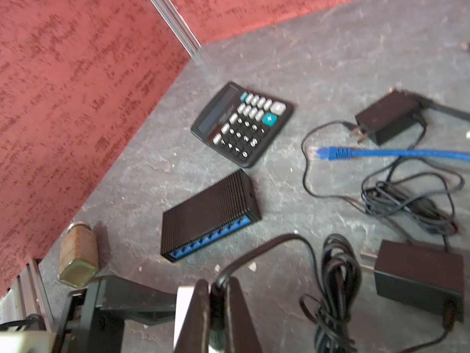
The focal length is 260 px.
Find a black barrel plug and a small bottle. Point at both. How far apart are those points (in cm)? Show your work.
Black barrel plug: at (217, 306), depth ≈ 8.2 cm
Small bottle: at (77, 256), depth ≈ 42.6 cm
Difference across the image ≈ 25.5 cm
Depth difference = 42.6 − 8.2 = 34.4 cm
Straight-line distance = √(difference across the image² + depth difference²) = √(25.5² + 34.4²) = 42.8 cm
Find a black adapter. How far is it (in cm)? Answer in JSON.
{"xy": [418, 277], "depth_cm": 17.5}
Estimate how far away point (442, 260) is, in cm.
17.8
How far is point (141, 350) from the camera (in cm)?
30.9
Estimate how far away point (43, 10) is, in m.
0.61
